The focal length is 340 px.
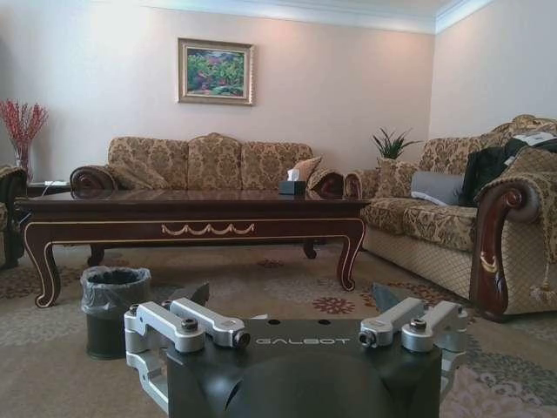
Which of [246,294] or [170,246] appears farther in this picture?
[170,246]

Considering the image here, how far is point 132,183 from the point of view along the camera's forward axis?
2.812 metres

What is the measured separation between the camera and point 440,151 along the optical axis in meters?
2.726

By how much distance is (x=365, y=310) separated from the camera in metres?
1.620

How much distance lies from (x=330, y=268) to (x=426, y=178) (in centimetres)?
94.5

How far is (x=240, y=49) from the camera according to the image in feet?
11.833

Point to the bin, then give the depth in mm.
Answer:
(113, 309), 1144 mm

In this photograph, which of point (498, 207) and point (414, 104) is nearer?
point (498, 207)

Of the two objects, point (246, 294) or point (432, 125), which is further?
point (432, 125)

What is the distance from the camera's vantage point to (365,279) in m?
2.090

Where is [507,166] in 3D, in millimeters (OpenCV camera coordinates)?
(1154, -221, 1671)

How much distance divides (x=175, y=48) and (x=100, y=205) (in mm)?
2569

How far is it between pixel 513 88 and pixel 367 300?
2.587m

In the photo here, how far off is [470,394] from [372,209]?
1.561 metres

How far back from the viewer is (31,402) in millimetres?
949

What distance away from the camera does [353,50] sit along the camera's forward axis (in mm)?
3858

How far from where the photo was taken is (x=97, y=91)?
11.163ft

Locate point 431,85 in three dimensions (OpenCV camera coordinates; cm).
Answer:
(188.7, -151.4, 407.8)
